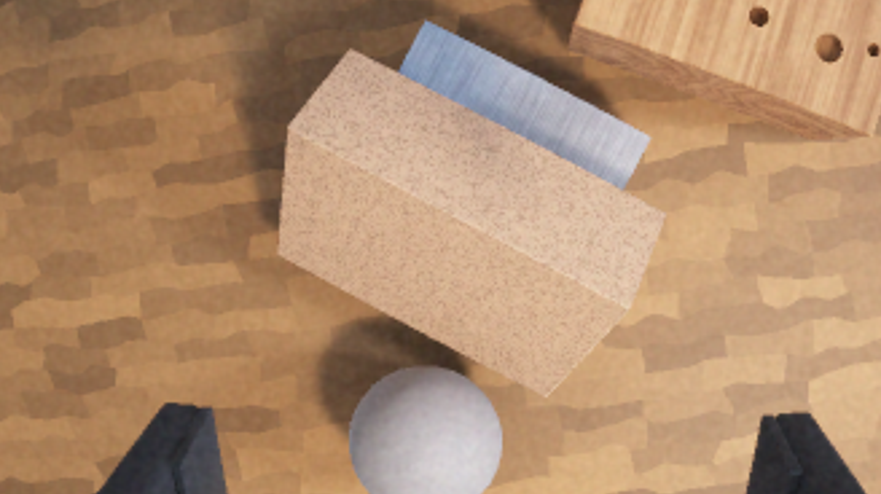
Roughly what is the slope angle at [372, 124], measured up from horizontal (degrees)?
40°.
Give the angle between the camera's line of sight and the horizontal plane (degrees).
81°.
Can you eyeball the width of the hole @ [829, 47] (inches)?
0.4 inches.
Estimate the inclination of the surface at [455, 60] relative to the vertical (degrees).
90°.
